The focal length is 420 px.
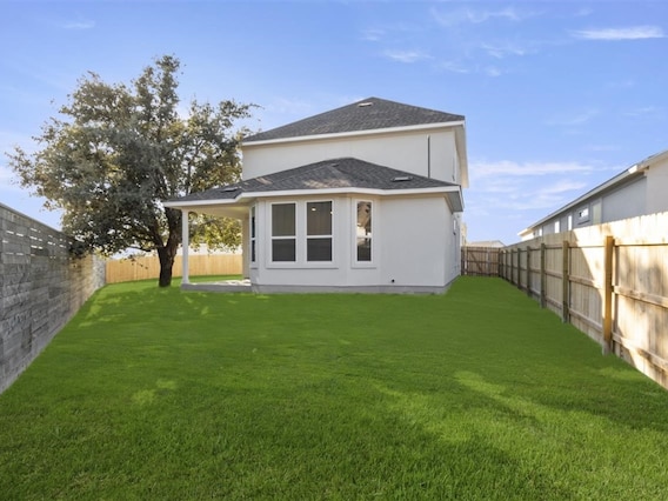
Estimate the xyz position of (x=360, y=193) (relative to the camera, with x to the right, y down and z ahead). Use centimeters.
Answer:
(75, -162, 1202)

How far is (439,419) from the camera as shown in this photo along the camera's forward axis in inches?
129

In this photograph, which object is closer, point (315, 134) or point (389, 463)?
point (389, 463)

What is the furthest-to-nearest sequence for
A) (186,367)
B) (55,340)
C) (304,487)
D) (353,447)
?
(55,340), (186,367), (353,447), (304,487)

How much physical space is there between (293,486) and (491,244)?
52.0m

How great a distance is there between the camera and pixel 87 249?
1235cm

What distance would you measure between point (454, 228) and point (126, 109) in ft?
47.4

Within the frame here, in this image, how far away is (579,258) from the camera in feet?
23.7

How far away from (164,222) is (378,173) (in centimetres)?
944

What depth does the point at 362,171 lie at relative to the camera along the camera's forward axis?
14.4m

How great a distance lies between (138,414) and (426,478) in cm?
229

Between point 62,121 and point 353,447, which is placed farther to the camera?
point 62,121

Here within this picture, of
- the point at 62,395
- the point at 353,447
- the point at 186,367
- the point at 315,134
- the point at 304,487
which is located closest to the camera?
the point at 304,487

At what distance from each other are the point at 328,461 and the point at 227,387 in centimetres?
173

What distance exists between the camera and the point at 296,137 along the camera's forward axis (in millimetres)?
16718

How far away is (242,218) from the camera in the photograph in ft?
58.5

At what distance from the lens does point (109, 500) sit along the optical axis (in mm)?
2231

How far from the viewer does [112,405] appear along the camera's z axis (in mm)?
3588

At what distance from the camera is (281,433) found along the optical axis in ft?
9.91

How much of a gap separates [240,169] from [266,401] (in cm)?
1623

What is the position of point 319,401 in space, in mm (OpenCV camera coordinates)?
(-127, 1302, 3642)

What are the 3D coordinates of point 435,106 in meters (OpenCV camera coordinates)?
(4.51, -6.39, 18.78)

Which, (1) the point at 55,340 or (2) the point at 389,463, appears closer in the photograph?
(2) the point at 389,463
